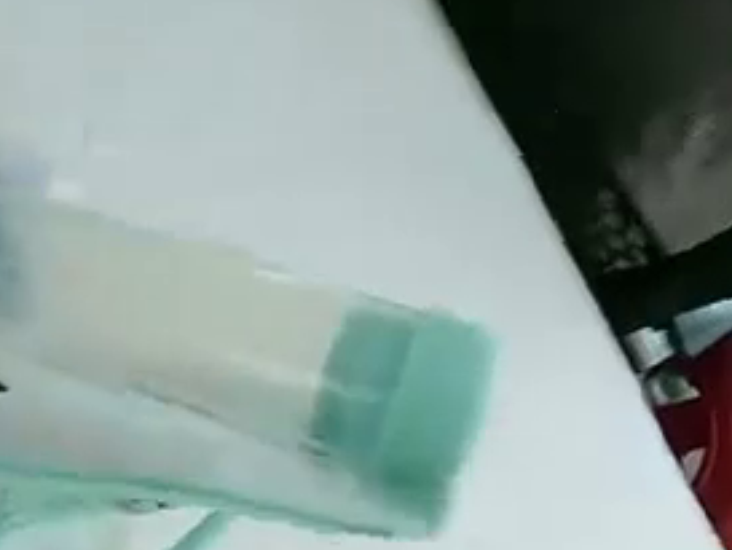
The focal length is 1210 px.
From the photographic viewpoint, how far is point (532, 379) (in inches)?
21.79

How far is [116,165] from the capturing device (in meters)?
0.418

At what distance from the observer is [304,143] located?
490 millimetres

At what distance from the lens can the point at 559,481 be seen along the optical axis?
54.4cm

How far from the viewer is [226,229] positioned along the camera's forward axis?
0.443m

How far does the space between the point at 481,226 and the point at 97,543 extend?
0.843 ft

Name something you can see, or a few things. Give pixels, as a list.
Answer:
- clear teal-ended pouch (108, 317)

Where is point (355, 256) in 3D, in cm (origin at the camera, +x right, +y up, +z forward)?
(-0.4, 0.7, 49.0)

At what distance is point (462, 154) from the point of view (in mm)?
568

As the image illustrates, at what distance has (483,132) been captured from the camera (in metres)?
0.587

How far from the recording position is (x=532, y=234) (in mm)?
590

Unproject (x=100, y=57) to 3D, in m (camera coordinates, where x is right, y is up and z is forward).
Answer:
(-0.086, 0.070, 0.429)

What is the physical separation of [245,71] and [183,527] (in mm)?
180
